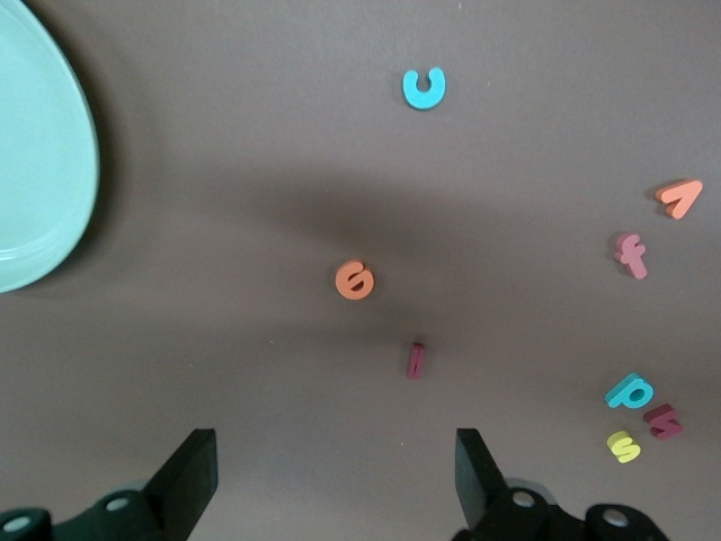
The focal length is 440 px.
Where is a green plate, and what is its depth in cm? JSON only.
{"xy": [39, 169], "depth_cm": 26.5}
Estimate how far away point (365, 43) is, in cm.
25.0
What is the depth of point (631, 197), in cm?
28.2
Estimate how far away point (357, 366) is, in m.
0.323
